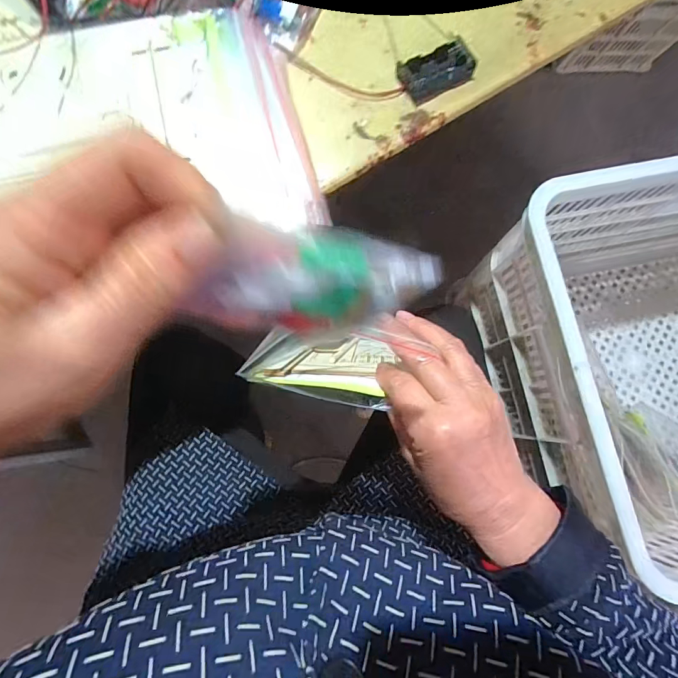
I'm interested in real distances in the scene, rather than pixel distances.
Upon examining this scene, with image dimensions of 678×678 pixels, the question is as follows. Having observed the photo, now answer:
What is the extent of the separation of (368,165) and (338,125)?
0.04 metres

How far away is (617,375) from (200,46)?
75.9 centimetres

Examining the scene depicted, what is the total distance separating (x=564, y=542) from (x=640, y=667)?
79 mm

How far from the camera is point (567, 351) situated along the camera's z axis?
0.41 metres

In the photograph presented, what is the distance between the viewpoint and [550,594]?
0.775ft

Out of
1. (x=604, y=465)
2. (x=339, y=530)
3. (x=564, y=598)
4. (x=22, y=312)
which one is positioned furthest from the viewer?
(x=604, y=465)

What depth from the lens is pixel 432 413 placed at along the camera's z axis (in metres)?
0.25

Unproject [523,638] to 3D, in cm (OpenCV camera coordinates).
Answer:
(7.8, 12.8, 17.4)

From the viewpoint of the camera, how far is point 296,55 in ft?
1.12

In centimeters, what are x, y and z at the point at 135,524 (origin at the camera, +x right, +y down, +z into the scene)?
(-21.5, 19.6, 43.2)

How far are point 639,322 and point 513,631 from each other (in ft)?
2.39

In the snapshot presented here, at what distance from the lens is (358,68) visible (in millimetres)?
345

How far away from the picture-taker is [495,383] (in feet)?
1.98

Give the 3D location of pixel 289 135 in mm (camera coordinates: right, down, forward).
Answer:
(-37, -152, 305)

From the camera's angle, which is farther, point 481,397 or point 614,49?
point 614,49

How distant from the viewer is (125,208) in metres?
0.13

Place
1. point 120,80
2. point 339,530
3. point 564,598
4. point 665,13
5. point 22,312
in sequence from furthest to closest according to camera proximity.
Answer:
point 665,13 > point 120,80 > point 564,598 > point 339,530 > point 22,312

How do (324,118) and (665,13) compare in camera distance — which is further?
(665,13)

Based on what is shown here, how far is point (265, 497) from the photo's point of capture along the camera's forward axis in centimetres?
42.7

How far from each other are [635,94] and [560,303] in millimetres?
1050

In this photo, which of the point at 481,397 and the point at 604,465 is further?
the point at 604,465

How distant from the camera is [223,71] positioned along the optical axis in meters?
0.30

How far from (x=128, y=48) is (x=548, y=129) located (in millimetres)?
1258
